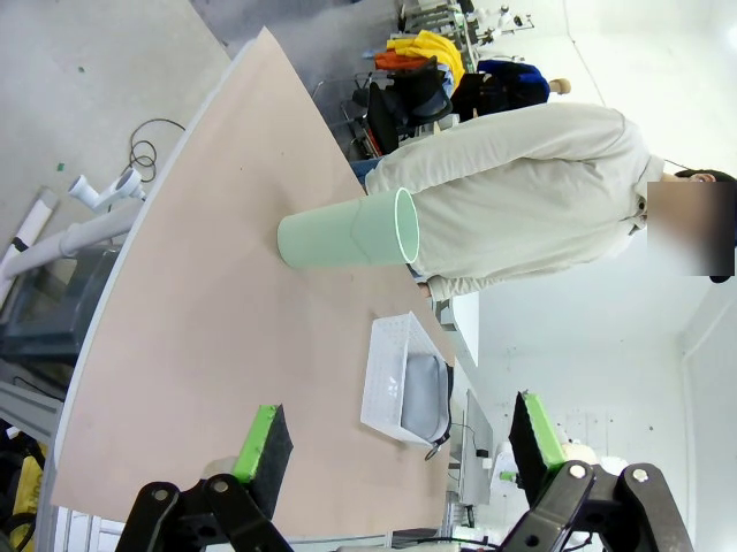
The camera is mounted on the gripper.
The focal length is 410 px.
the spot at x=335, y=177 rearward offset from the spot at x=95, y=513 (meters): 0.423
